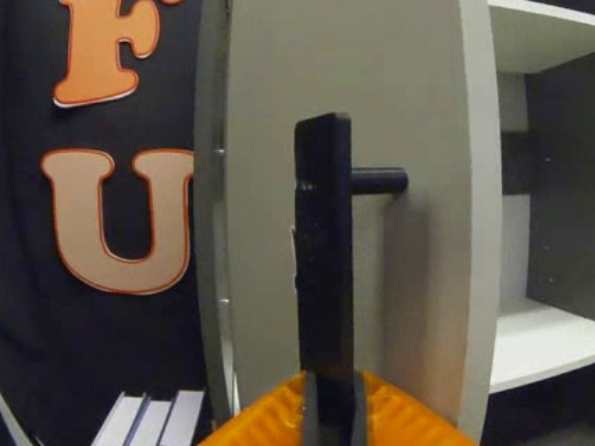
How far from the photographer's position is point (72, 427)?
722mm

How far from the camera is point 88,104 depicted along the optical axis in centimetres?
63.5

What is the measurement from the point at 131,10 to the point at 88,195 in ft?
1.144

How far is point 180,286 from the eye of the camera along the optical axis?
68.9 cm

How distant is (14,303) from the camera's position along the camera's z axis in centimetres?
67.0

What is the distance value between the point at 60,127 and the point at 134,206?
0.194 metres

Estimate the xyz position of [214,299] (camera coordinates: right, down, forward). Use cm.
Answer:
(-4.2, 4.5, 22.2)

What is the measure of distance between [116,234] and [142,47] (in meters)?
0.338

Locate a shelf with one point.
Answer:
(555, 29)

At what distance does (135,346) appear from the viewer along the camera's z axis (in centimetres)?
69.8

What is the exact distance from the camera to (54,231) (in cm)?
65.5

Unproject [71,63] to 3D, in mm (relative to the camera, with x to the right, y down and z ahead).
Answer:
(-381, -281, 623)

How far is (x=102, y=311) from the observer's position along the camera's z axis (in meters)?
0.683

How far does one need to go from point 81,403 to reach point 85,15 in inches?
30.95

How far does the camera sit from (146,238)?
2.198 feet
